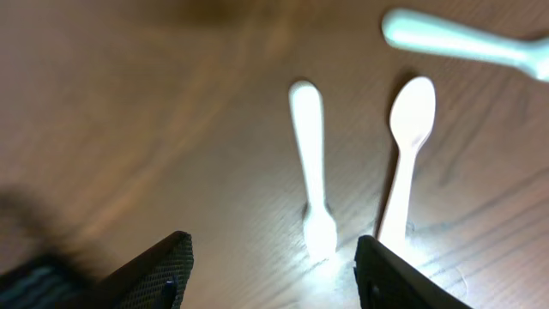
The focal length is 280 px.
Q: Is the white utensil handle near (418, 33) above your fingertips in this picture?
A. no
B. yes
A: B
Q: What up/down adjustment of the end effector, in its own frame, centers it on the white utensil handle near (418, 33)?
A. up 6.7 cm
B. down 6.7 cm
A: A
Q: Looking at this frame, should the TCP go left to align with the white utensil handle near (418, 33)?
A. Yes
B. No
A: B
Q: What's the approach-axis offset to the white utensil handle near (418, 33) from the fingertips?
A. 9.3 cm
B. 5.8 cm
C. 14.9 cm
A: C
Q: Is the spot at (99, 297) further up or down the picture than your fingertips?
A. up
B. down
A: B
